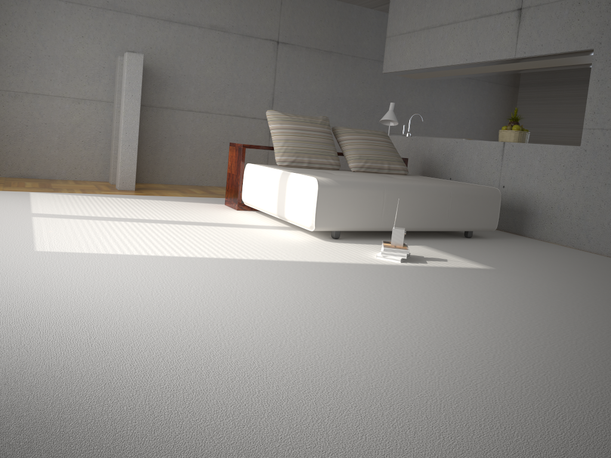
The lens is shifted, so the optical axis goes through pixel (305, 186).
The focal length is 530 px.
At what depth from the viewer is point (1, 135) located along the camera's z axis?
21.8 ft

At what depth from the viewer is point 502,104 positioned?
35.1 ft

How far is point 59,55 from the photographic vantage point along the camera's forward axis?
684 centimetres

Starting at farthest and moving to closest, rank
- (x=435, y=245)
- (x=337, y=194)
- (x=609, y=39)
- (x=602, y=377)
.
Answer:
(x=609, y=39) > (x=435, y=245) > (x=337, y=194) > (x=602, y=377)

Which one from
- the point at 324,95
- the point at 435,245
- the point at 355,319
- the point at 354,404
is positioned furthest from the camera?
the point at 324,95

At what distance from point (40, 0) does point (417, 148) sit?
5289mm

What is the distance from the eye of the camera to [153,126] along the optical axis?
7501 millimetres

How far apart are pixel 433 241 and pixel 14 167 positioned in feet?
17.4

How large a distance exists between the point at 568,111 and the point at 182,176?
714 centimetres

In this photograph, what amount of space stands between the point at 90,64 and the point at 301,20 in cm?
327

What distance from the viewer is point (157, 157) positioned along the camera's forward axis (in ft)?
24.9

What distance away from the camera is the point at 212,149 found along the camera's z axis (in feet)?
26.1

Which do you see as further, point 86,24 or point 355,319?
point 86,24

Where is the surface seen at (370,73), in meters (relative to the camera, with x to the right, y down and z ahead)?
(1.12, -1.97, 9.11)

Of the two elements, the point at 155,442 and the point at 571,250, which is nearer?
the point at 155,442

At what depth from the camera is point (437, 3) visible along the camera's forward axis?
713cm

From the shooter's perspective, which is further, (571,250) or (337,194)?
(571,250)

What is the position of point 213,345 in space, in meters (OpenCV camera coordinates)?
(-0.35, 0.61, 2.02)

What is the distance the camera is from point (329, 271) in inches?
133

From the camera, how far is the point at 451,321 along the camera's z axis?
2.58 meters

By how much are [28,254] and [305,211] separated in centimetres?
208

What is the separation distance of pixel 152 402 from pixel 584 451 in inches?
49.5

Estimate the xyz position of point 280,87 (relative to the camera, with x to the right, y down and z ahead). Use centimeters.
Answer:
(-39, -158, 835)
